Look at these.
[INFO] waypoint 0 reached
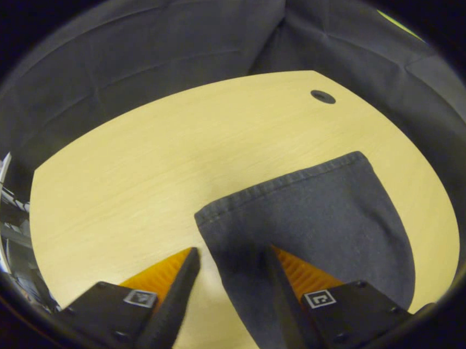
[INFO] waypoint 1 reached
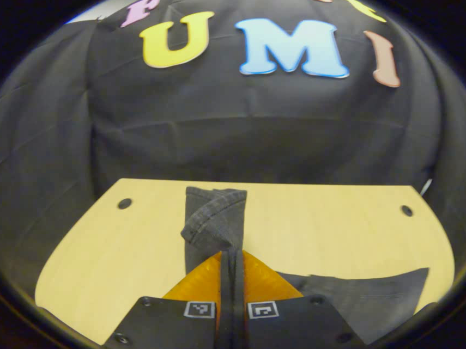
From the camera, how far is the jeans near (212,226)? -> 12.3 cm
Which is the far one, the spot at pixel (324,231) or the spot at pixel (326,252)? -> The spot at pixel (324,231)
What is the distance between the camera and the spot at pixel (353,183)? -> 50.6 cm
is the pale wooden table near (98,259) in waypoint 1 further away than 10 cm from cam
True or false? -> True
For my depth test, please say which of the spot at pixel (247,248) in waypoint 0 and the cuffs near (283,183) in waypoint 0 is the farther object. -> The cuffs near (283,183) in waypoint 0
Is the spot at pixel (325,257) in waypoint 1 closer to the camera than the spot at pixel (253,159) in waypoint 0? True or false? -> False
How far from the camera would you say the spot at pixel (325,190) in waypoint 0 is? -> 16.7 cm
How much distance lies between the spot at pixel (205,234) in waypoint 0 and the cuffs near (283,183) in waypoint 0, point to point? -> 9.6 cm
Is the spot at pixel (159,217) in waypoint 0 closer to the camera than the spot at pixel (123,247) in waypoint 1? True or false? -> True
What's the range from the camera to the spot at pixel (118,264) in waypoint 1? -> 27.7 cm
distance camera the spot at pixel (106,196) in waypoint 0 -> 16.8 cm
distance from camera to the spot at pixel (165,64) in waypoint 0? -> 53.2 cm
